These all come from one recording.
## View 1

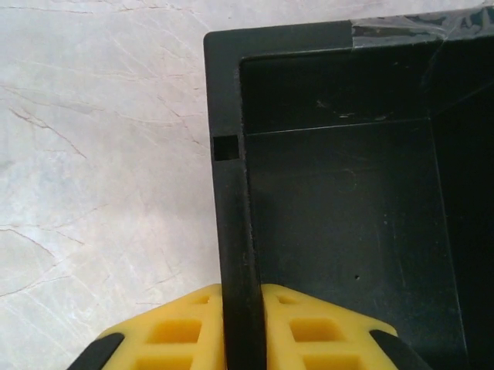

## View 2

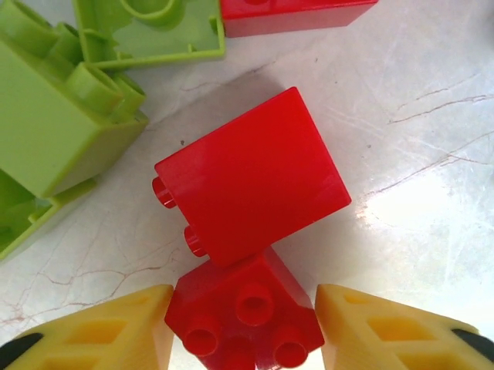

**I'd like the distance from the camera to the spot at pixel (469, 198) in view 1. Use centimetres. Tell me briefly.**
The depth is 13.5 cm.

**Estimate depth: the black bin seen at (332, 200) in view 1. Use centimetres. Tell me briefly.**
Looks like 15.1 cm.

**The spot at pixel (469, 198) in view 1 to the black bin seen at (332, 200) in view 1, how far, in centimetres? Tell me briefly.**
Looks like 6.0 cm.

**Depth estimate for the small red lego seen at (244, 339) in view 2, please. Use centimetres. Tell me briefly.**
Somewhere near 7.7 cm.

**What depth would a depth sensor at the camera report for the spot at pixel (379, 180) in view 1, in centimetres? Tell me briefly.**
Looks like 15.1 cm.

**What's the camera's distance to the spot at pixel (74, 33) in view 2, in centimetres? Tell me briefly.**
7.0 cm.

